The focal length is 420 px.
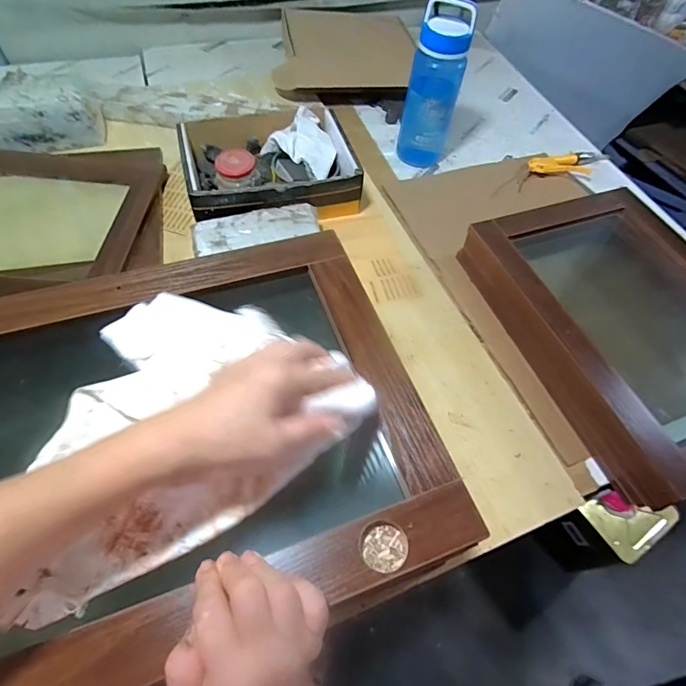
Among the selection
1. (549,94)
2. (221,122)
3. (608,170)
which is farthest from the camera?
(549,94)

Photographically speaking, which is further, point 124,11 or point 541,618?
point 541,618

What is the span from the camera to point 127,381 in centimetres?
35.5

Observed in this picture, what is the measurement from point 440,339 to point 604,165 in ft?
2.40

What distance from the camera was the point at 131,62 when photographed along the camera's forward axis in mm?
1067

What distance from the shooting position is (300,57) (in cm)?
101.1

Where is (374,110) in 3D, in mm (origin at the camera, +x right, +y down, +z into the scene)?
(78, -580, 1041)

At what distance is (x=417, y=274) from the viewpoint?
740mm

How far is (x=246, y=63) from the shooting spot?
1151mm

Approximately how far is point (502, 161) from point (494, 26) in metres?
0.65

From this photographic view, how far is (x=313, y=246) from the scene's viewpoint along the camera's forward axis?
47.0cm

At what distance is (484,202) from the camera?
0.92 meters

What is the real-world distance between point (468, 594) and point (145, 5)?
1890mm

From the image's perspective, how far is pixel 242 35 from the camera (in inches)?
45.96

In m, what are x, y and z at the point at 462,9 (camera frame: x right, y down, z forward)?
(0.211, -0.585, 0.733)

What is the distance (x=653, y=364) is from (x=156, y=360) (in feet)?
2.64

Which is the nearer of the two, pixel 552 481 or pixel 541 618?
pixel 552 481

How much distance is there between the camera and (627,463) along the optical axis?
53.7cm

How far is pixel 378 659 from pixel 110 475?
4.075 ft

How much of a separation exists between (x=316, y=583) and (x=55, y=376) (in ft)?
1.03

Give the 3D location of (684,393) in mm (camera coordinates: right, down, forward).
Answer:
(582, 86, 712)

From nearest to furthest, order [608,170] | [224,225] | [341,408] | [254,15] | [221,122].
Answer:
[341,408]
[224,225]
[221,122]
[608,170]
[254,15]

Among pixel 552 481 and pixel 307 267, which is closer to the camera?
pixel 307 267
